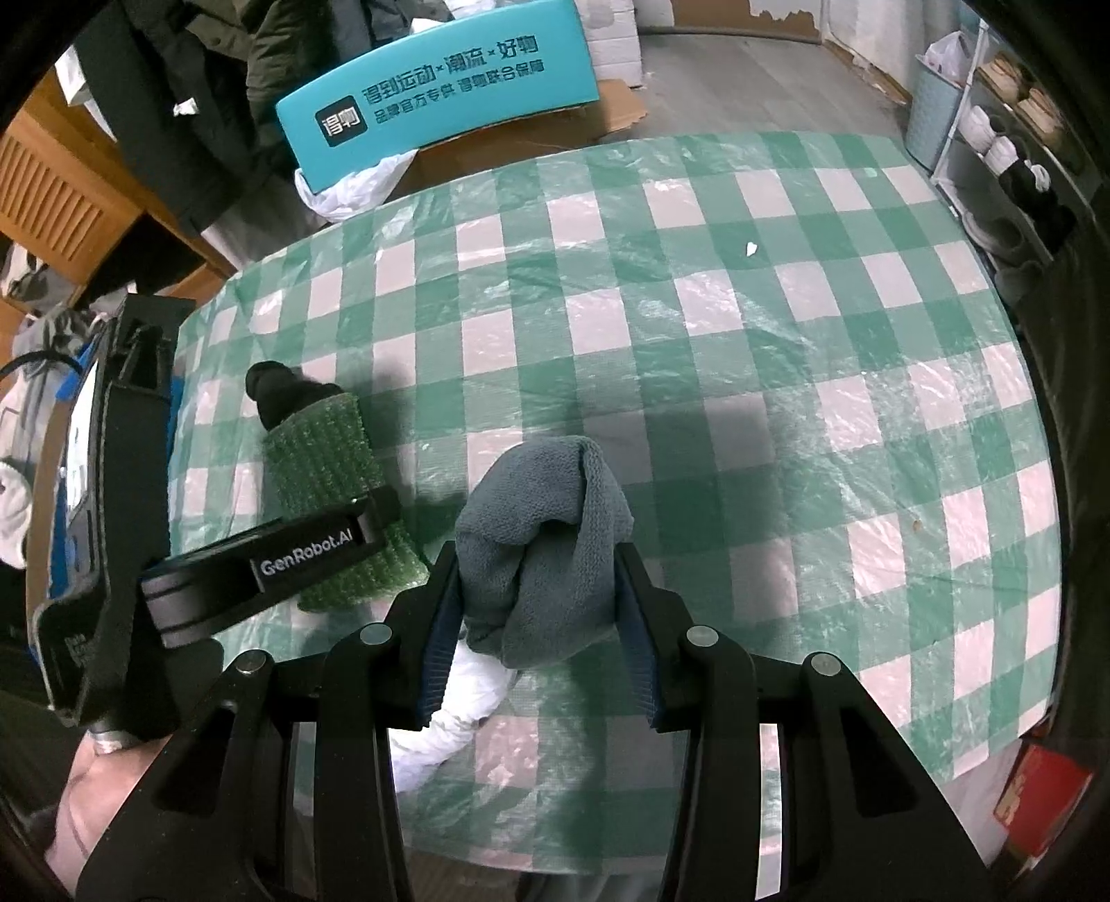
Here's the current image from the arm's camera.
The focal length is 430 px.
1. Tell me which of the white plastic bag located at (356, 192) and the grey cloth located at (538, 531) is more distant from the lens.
white plastic bag
